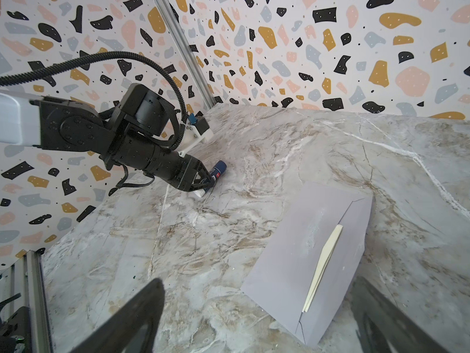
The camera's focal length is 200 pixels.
**The letter would fall on which page of a book spread, left or right, if the image is printed as-is?
A: right
B: left**
A

**After a quarter turn to the left, which edge would the letter be closer to, the bottom or top?
A: top
B: bottom**
A

